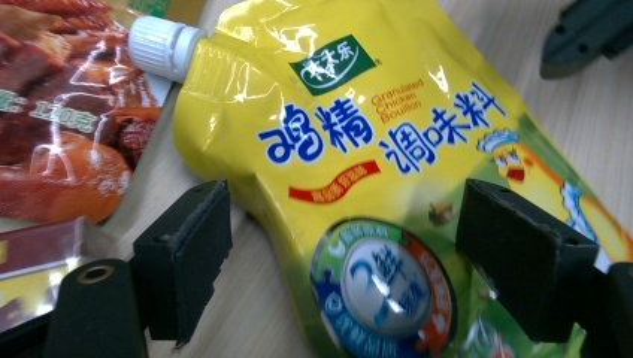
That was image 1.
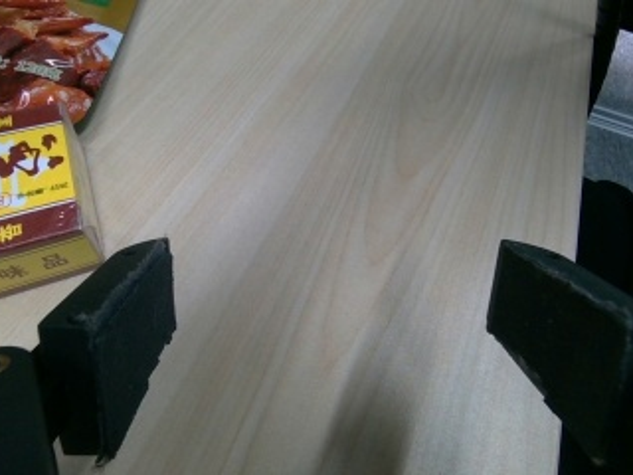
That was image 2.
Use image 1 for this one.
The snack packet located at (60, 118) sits 0.109 meters from the camera.
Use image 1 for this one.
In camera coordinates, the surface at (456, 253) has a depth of 0.089 meters.
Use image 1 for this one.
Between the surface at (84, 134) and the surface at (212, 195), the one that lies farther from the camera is the surface at (84, 134).
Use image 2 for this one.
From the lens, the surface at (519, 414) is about 0.131 meters away.
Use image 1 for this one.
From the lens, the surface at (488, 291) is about 0.085 meters away.
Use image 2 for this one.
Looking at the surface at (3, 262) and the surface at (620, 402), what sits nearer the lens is the surface at (620, 402).
